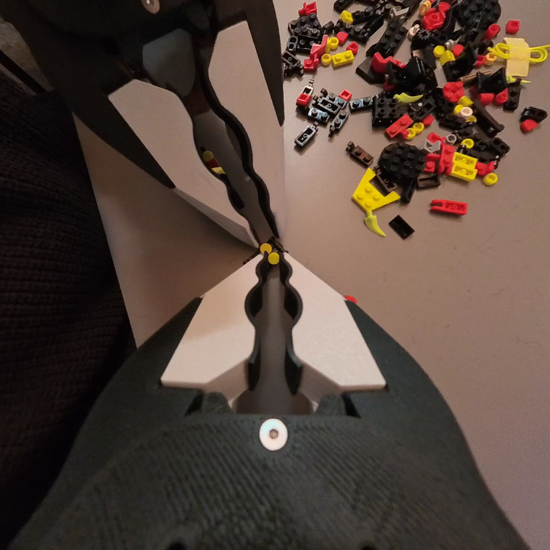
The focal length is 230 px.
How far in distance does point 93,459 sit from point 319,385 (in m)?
0.06

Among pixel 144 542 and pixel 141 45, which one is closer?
pixel 144 542

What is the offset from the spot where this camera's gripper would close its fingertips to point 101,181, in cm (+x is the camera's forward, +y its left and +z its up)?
(2.7, 13.5, 5.8)

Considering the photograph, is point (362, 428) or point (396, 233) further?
point (396, 233)

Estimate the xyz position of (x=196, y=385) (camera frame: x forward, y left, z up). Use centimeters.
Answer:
(6.3, 2.2, -3.0)

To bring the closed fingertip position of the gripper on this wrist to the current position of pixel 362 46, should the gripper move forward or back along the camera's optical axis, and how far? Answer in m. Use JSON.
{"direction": "forward", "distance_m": 0.035}

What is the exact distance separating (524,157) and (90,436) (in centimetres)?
28.0

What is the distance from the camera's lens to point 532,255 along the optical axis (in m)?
0.16

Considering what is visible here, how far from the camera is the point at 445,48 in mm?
179

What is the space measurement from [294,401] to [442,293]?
0.404 feet

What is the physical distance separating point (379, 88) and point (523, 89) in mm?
107

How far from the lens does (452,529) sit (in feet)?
0.13

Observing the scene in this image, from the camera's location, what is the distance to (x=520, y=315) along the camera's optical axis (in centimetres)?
15.3

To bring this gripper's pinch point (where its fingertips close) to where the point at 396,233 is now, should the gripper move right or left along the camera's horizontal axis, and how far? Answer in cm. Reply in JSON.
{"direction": "right", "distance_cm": 8.7}

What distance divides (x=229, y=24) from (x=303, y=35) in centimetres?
13.1

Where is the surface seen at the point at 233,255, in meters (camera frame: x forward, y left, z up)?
(0.167, 0.030, 0.014)

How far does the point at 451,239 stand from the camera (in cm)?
16.2

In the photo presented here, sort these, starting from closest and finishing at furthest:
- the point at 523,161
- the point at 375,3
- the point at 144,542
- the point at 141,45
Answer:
the point at 144,542, the point at 141,45, the point at 523,161, the point at 375,3

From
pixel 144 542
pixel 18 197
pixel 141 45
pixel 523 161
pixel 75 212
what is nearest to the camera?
pixel 144 542

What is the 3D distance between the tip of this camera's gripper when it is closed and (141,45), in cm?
11.2

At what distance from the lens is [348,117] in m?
0.18

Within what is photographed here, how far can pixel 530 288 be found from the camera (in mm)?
155

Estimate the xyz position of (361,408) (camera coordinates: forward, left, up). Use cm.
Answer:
(5.9, -2.2, -3.4)

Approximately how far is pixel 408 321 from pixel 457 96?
17.2cm

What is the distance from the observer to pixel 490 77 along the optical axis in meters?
0.17

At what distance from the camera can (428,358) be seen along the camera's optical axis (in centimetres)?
15.2

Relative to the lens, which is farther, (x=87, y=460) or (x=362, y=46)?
(x=362, y=46)
